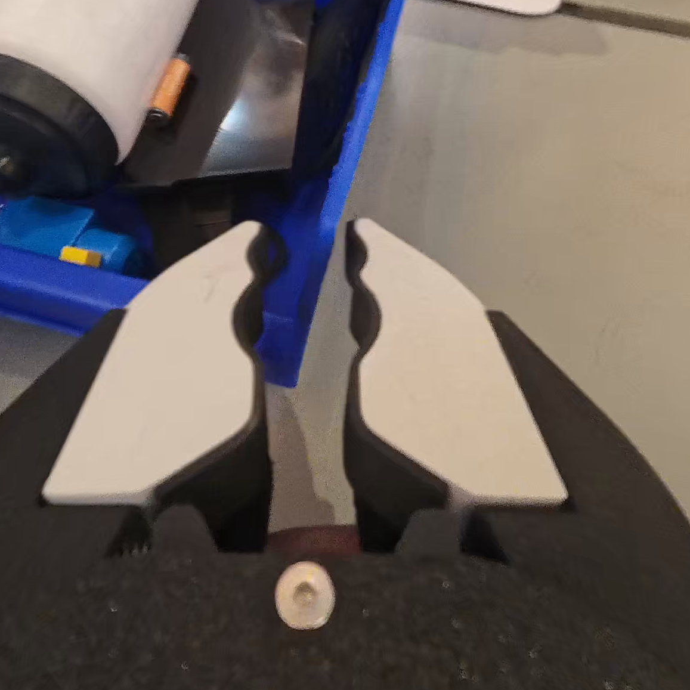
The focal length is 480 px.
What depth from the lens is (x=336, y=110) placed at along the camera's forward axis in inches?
8.74

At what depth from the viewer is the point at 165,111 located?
191 millimetres

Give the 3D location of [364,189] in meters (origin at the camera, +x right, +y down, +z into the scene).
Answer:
(0.010, -0.085, 0.251)

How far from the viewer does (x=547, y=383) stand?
0.273ft

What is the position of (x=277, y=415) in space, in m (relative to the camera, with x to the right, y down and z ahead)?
(-0.028, 0.026, 0.196)

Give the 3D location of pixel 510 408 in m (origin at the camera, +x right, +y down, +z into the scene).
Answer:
(0.025, 0.009, 0.079)

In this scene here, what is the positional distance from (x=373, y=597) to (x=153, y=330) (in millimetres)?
57

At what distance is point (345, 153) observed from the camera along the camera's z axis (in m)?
0.134

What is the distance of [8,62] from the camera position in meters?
0.143

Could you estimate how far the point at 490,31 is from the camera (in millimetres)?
328

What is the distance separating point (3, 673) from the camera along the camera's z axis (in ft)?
0.155

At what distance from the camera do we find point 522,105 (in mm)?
291

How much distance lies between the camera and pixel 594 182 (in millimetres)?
266
